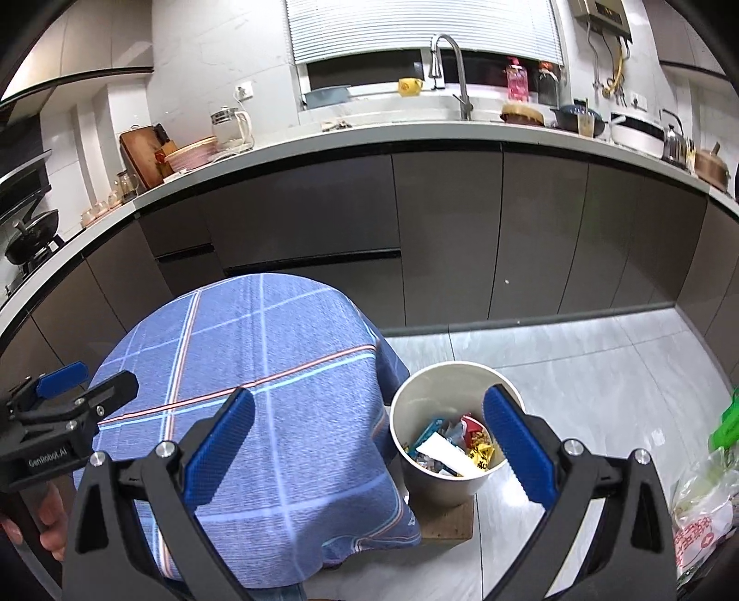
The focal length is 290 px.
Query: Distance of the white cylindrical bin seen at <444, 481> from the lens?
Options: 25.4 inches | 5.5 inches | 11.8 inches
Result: 11.8 inches
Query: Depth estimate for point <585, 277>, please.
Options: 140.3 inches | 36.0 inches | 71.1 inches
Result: 36.0 inches
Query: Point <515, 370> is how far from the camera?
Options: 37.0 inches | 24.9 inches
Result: 37.0 inches
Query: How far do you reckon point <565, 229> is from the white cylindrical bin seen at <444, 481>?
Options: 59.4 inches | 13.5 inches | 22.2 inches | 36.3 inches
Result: 36.3 inches
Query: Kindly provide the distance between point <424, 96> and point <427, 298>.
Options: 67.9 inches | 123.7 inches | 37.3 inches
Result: 37.3 inches
